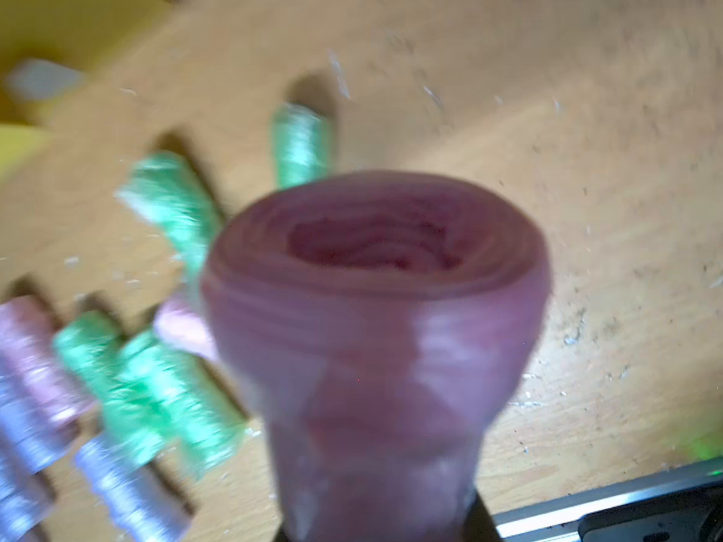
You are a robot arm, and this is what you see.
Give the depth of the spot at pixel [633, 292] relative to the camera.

9.9 in

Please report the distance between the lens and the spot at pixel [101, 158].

12.3 in

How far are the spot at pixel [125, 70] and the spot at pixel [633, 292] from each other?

14.7 in

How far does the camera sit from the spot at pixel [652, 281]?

9.7 in

